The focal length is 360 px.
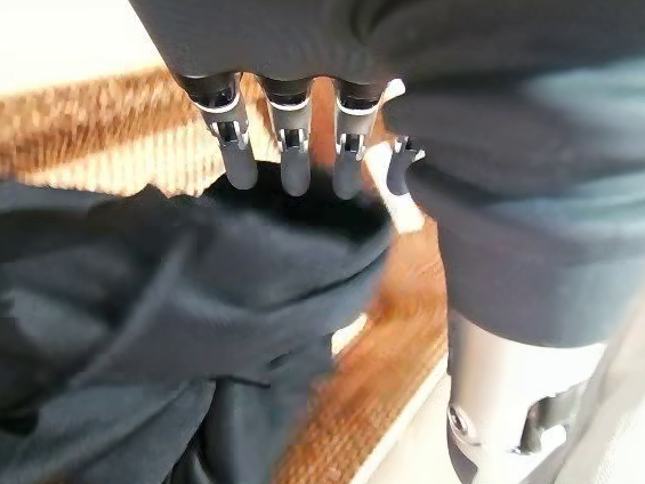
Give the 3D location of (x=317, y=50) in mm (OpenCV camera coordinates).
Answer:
(-1, -37, 72)

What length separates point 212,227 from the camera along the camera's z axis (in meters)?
0.163

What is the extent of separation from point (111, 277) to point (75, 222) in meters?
0.035

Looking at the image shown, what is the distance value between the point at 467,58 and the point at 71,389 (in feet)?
0.530

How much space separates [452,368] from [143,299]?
11.4 centimetres

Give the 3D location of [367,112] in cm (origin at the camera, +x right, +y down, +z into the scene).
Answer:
(1.7, -5.0, 14.2)

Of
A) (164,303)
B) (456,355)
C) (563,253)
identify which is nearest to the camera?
(563,253)

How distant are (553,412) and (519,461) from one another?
2.4 centimetres

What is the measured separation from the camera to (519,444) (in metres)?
0.101

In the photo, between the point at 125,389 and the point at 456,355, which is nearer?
the point at 456,355

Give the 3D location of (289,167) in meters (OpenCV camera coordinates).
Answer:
(-0.015, -0.033, 0.163)

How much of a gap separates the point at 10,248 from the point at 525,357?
0.176 meters

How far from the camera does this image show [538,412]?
9.4 centimetres

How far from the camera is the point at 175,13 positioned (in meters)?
0.072

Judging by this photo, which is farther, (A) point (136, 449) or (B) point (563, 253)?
(A) point (136, 449)

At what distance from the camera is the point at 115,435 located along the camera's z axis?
0.152 m

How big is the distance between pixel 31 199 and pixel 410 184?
18.9 centimetres

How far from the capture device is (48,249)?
13.4cm

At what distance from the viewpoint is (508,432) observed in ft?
0.330

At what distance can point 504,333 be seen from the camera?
8.3cm

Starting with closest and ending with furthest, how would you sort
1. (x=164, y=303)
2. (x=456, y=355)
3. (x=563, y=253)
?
1. (x=563, y=253)
2. (x=456, y=355)
3. (x=164, y=303)

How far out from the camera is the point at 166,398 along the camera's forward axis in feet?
0.541
